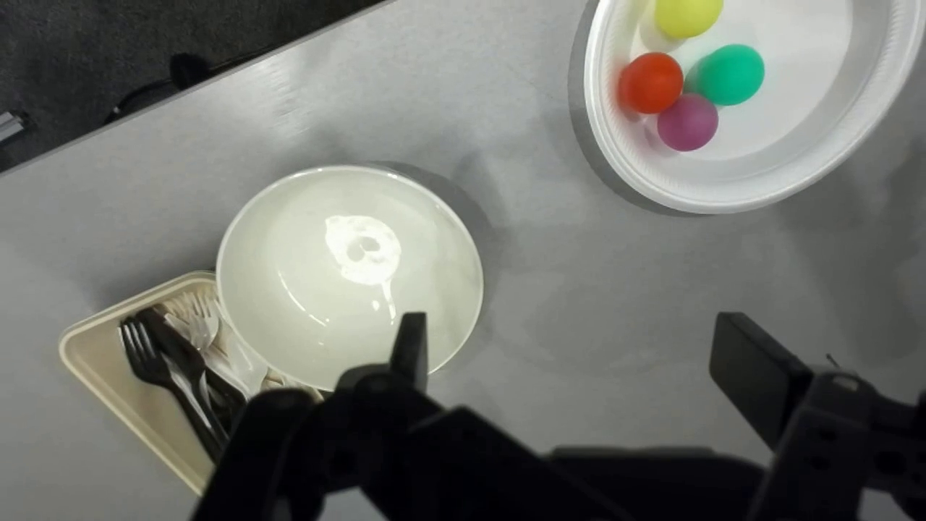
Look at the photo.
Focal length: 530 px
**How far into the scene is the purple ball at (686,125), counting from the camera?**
roughly 14 inches

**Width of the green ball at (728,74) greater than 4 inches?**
nope

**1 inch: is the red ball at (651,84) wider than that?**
yep

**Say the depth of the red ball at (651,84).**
roughly 13 inches

